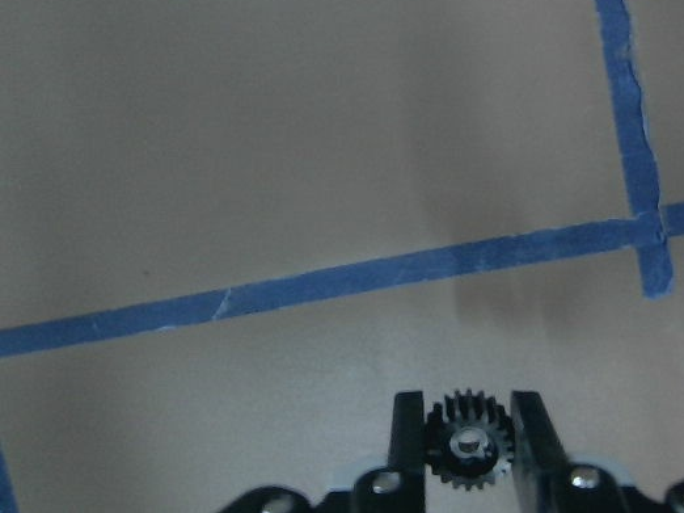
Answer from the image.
Q: Trimming the image from the bottom edge upward, which of the blue tape lines located at x=647, y=240 or the small black toothed bearing gear located at x=468, y=449 stays visible longer?
A: the blue tape lines
Q: Would moving the small black toothed bearing gear located at x=468, y=449 leftward in the camera view bring it horizontally closer to the blue tape lines located at x=647, y=240?
A: no
Q: If the small black toothed bearing gear located at x=468, y=449 and the blue tape lines located at x=647, y=240 were packed in a box in reverse order from how the photo shows them, which side would the small black toothed bearing gear located at x=468, y=449 be on, right or left?
A: right
